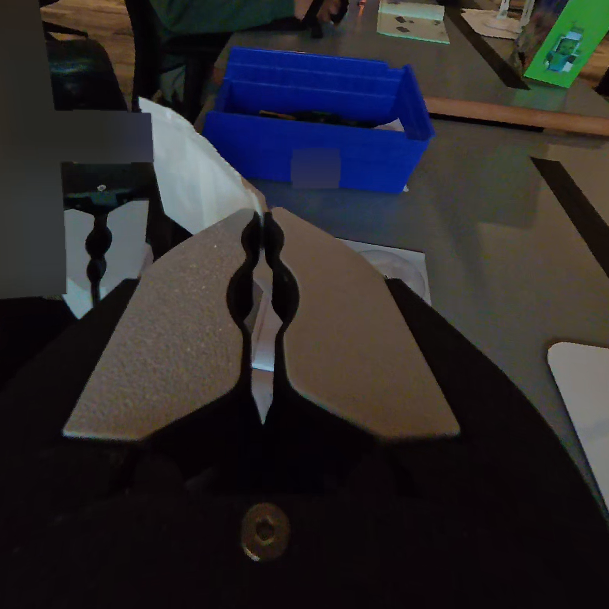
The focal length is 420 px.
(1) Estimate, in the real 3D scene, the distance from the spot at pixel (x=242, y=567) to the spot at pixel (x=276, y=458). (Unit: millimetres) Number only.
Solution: 297
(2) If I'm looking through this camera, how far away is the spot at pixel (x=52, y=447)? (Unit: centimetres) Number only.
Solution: 6.2
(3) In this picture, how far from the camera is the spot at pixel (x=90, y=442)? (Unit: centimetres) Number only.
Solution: 6.4
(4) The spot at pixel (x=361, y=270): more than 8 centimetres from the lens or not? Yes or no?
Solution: yes
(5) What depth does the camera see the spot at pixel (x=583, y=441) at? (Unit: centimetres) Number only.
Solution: 38.5
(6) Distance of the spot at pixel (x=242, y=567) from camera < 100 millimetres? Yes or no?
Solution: yes
